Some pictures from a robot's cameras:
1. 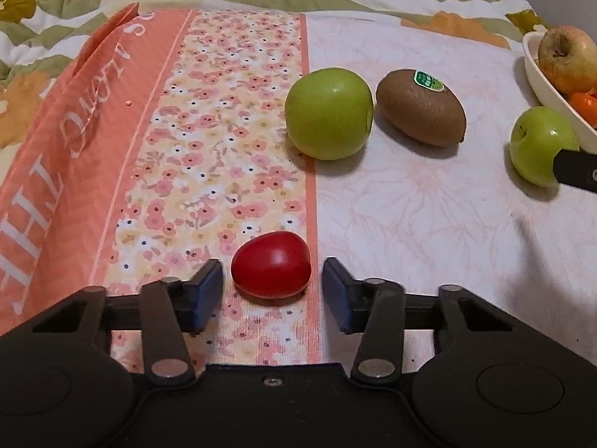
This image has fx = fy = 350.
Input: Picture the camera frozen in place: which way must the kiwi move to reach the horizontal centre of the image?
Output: left
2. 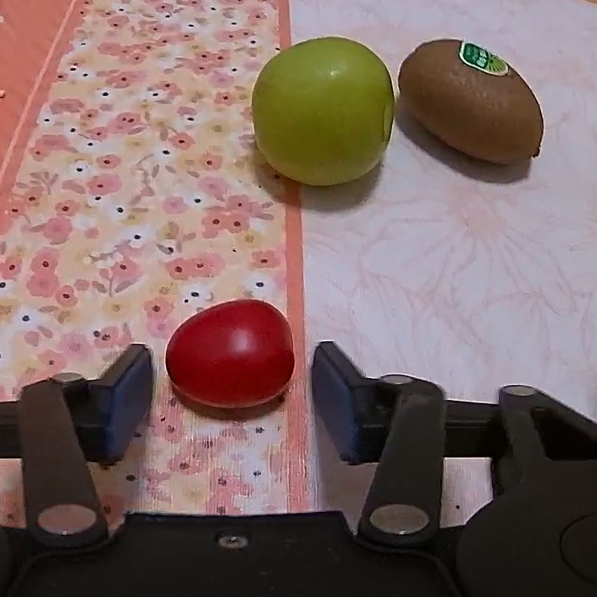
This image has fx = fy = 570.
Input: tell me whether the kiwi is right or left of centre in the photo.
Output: right
